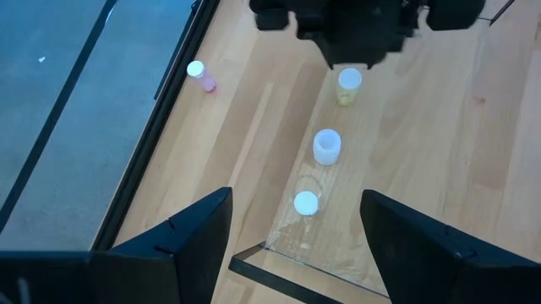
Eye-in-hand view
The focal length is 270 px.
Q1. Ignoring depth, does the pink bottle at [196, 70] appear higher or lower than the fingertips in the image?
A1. higher

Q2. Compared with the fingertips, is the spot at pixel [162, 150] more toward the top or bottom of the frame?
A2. top

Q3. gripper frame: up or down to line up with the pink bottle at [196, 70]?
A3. up

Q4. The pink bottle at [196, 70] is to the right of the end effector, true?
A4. no

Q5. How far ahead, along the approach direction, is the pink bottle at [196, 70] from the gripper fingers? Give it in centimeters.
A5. 34.4

